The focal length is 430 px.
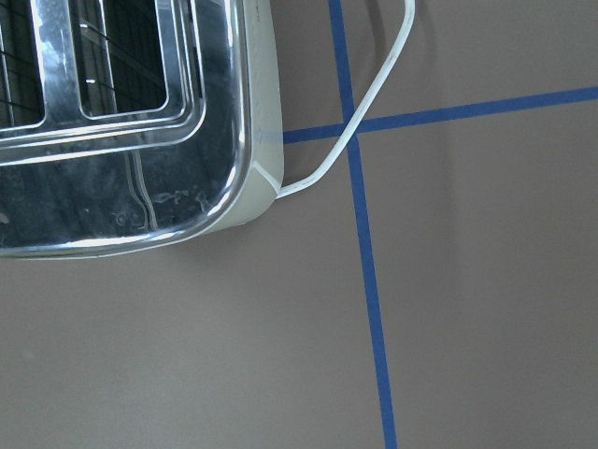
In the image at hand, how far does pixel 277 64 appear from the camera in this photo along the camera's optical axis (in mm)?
358

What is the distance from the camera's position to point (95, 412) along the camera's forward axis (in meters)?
0.387

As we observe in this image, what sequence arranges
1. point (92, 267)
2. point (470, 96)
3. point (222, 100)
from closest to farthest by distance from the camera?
point (222, 100), point (470, 96), point (92, 267)

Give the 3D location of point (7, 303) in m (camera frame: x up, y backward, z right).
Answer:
(-0.069, -0.386, -0.261)

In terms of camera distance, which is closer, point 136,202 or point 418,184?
point 136,202

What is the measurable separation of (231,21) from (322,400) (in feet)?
1.012

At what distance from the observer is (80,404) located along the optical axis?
15.26 inches

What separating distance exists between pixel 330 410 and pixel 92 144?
295mm

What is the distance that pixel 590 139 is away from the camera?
13.55 inches

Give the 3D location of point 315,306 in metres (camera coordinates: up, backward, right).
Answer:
(-0.068, -0.368, 0.014)

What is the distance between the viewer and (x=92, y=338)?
38.3cm

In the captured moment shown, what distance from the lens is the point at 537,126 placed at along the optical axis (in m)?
0.347

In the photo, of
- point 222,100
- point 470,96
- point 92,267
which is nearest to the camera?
point 222,100

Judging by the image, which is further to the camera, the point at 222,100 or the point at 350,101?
the point at 350,101

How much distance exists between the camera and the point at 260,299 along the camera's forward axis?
14.61 inches

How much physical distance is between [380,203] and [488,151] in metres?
0.095

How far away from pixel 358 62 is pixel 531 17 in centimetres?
14.0

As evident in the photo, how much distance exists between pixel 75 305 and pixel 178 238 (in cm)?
25.2

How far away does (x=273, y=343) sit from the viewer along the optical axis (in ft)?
1.223

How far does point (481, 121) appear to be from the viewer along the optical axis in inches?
13.75

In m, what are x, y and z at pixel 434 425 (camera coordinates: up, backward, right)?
(-0.169, -0.368, 0.115)

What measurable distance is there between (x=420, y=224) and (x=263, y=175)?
0.536ft
